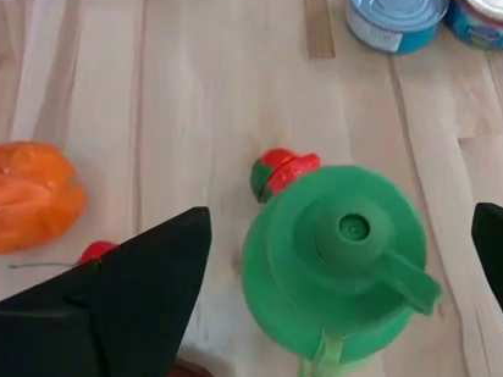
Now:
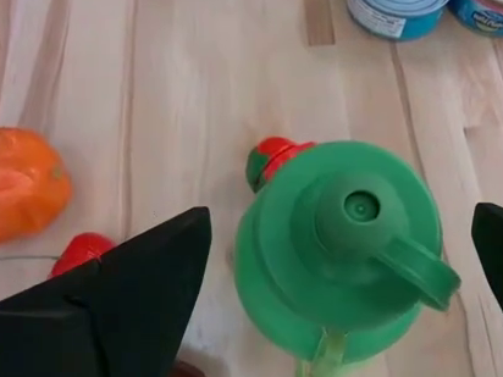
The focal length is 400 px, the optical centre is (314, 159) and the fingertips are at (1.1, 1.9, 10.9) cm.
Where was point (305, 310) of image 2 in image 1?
[308, 316]
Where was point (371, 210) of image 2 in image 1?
[362, 231]
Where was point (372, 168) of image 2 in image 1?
[364, 193]
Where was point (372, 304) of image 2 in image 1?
[366, 310]
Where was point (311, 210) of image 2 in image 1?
[311, 230]
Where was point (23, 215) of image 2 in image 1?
[41, 224]
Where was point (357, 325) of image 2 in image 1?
[353, 328]
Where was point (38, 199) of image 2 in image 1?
[55, 209]
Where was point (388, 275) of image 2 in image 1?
[380, 285]
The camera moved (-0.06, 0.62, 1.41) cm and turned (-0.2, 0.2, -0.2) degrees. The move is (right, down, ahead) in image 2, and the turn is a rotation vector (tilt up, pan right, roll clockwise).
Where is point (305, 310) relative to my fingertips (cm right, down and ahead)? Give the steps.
Match in image 1: (308, 316)
Lens distortion: small
With the camera's turn undone = (308, 316) rotated by (0.2, -0.2, 0.2) degrees = (306, 314)
Shift in y = 314 - 310 = 4 px, too small to triangulate
Depth ~ 9.1 cm
Right of the camera = (x - centre x) * depth / focal length = (305 - 314) * 9.1 / 400 = -0.2 cm
Down from the camera = (y - centre y) * depth / focal length = (310 - 159) * 9.1 / 400 = 3.4 cm
Offset = (right, down, depth) - fingertips = (-0.2, 3.4, 9.1) - (1.1, 1.9, 10.9) = (-1.3, 1.5, -1.8) cm
Between the fingers? yes
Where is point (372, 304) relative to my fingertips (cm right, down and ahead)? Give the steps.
Match in image 1: (366, 310)
Lens distortion: small
With the camera's turn undone = (366, 310) rotated by (0.2, -0.2, 0.2) degrees = (364, 309)
Shift in x = 364 - 372 = -8 px, too small to triangulate
Depth ~ 9.0 cm
Right of the camera = (x - centre x) * depth / focal length = (372 - 314) * 9.0 / 400 = 1.3 cm
Down from the camera = (y - centre y) * depth / focal length = (304 - 159) * 9.0 / 400 = 3.3 cm
Offset = (right, down, depth) - fingertips = (1.3, 3.3, 9.0) - (1.1, 1.9, 10.9) = (0.2, 1.4, -1.9) cm
Between the fingers? yes
